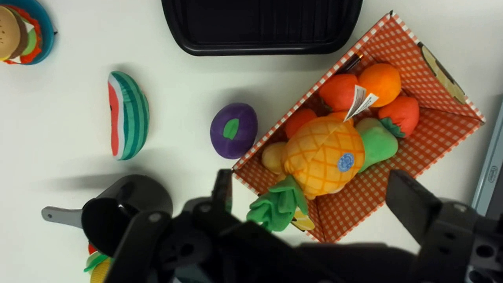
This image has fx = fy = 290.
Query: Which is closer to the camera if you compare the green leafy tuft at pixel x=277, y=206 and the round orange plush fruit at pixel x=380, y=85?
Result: the green leafy tuft
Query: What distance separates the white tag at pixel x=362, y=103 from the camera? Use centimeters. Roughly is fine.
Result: roughly 33 centimeters
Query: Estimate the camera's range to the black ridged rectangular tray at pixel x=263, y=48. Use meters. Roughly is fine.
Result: roughly 0.39 meters
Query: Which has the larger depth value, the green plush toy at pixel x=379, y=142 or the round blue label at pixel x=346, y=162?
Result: the green plush toy
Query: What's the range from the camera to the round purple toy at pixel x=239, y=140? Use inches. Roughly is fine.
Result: roughly 15 inches
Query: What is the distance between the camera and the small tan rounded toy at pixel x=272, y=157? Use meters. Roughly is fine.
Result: roughly 0.40 meters
